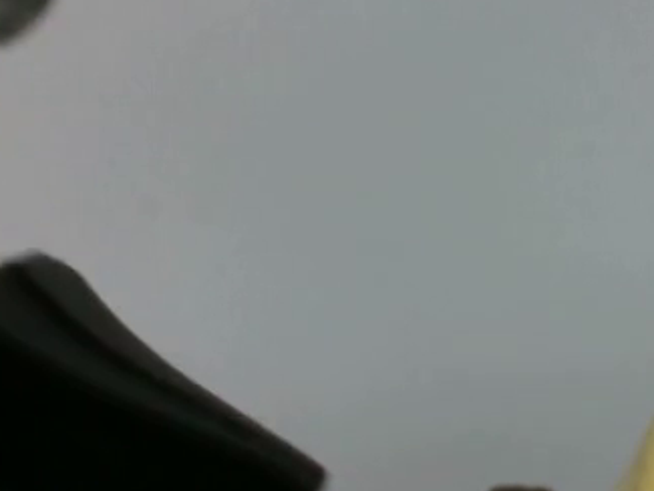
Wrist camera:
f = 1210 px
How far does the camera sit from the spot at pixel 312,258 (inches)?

~21.6 in

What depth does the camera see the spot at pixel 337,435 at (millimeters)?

~591 mm

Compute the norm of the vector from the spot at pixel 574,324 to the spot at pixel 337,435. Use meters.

~0.152 m

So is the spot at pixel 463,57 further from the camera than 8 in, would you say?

yes

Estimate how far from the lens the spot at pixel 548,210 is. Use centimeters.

~47.1 cm

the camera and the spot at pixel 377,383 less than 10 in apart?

no

